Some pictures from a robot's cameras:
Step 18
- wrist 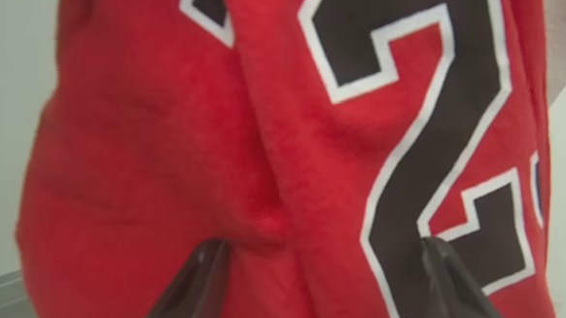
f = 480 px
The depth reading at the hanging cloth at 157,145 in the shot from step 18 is 12 cm.
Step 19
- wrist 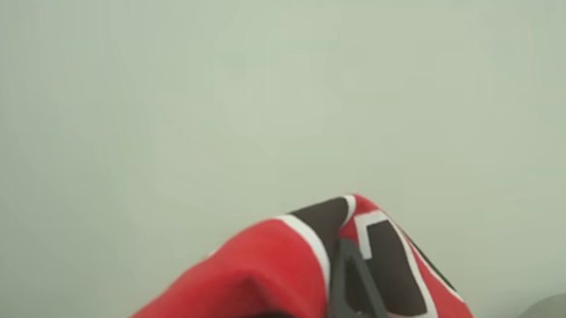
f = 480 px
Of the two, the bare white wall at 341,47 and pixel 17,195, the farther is pixel 17,195.
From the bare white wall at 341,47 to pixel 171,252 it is 40 cm.
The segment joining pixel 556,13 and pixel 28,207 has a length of 80 cm.
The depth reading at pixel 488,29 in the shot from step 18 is 12 cm.
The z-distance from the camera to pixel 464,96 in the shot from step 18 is 12 cm.
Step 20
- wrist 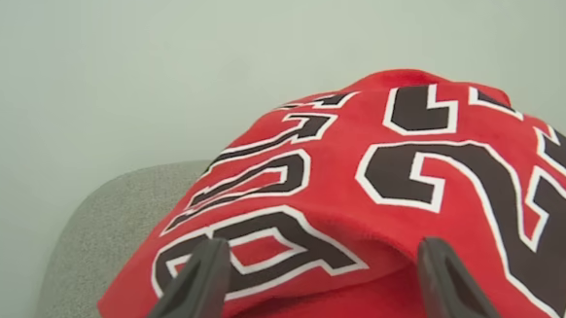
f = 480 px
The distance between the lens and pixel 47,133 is 49 cm.
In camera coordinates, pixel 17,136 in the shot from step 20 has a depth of 48 cm.
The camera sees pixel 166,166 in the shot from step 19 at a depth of 71 cm.
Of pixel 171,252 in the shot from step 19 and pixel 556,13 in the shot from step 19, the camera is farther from pixel 171,252 in the shot from step 19.
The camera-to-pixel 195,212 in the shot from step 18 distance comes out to 12 cm.
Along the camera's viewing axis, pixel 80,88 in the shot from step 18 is 12 cm out.
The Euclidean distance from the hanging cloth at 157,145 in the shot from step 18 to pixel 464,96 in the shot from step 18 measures 8 cm.
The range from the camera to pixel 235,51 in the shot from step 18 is 12 cm.
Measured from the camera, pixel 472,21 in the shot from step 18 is 12 cm away.
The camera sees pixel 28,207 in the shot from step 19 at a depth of 82 cm.
